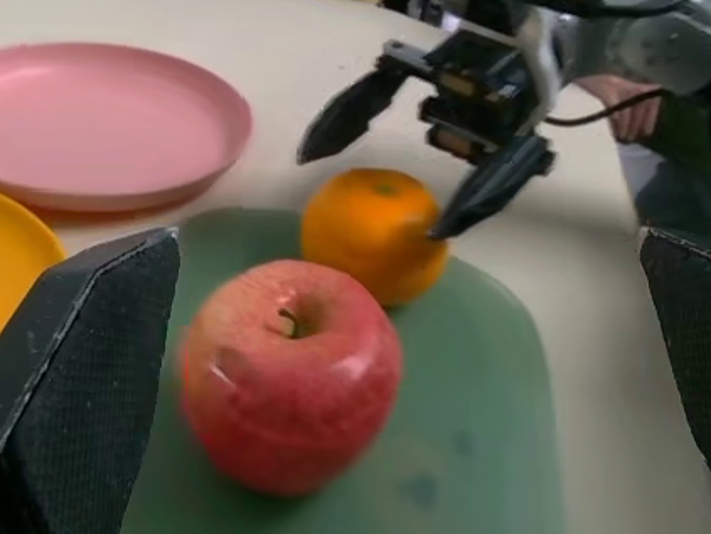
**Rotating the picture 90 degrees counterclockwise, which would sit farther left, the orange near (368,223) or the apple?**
The orange.

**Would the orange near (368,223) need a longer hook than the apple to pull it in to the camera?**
Yes.

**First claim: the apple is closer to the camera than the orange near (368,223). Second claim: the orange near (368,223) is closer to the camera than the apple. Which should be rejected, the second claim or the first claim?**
The second claim.

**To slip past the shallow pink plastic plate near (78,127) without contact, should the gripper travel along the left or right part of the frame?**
Right.

